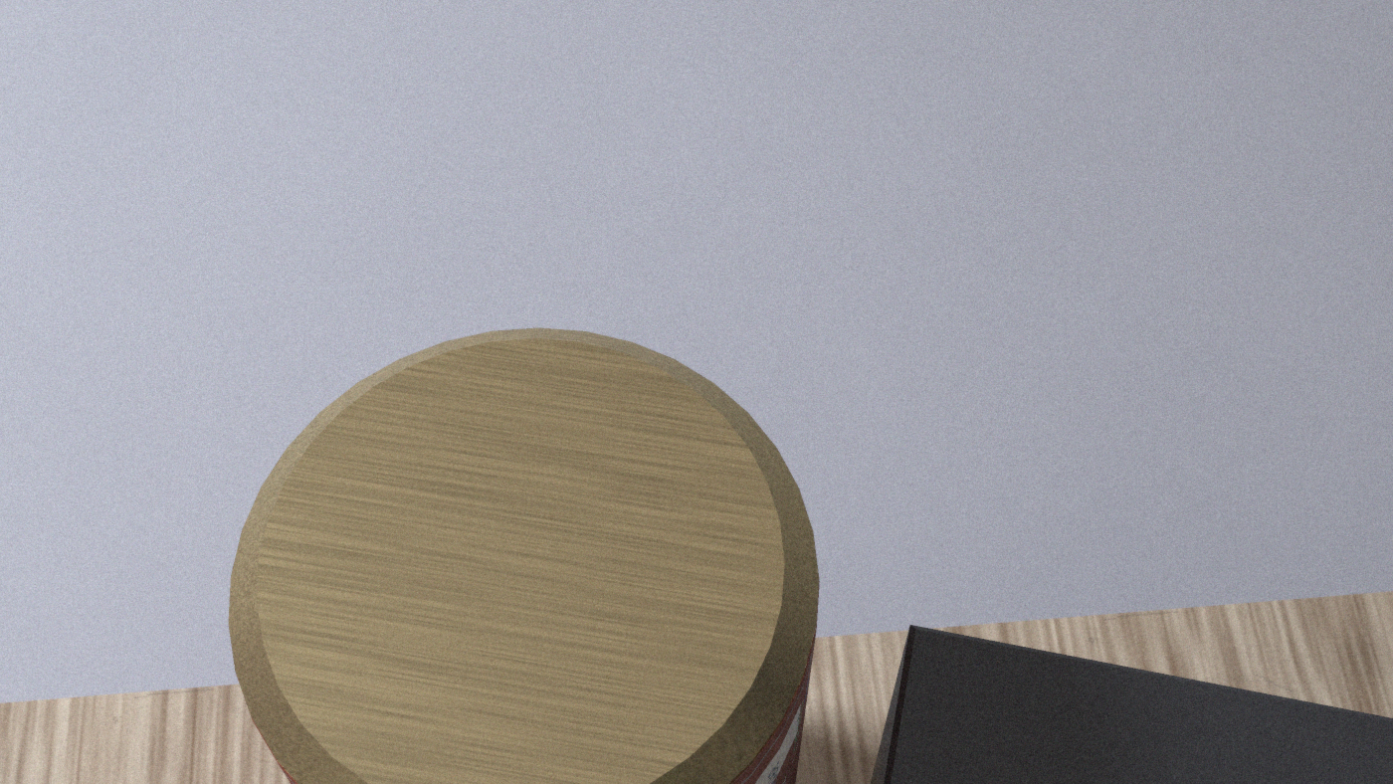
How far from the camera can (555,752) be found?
0.188 metres

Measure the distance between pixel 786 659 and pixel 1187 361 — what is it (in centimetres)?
18.4

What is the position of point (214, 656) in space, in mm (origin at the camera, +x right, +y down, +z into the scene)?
(-87, 47, 324)

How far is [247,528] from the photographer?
0.671 ft

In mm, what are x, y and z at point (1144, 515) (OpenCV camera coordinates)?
(84, 23, 337)

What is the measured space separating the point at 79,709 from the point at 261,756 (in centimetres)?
3.4

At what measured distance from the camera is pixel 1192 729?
21.9cm

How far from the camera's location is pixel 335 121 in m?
0.385

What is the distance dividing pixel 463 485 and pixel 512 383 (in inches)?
0.56

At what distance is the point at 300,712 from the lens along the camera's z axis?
19.0cm

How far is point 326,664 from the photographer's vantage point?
0.633ft

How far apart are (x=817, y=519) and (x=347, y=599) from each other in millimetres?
153

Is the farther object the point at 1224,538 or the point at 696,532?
the point at 1224,538

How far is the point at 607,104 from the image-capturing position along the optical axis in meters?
0.387

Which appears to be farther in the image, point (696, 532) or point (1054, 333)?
point (1054, 333)

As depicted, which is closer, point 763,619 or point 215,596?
point 763,619

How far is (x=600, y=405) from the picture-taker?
0.209 meters

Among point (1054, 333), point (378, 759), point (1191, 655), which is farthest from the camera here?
point (1054, 333)

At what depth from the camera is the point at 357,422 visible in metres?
0.208

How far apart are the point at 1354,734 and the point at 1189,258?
6.46 inches

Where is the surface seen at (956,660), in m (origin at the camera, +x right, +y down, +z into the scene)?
(0.032, 0.033, 0.224)

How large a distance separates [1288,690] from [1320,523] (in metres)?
0.035

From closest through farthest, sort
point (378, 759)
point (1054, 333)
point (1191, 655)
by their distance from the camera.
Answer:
point (378, 759), point (1191, 655), point (1054, 333)
